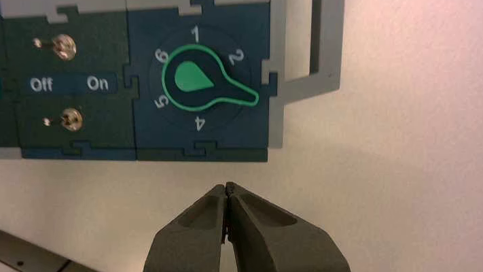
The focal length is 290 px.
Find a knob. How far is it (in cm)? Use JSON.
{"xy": [194, 78], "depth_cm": 18.4}
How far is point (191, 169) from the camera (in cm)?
31.0
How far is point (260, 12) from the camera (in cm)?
19.2
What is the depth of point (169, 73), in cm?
18.7
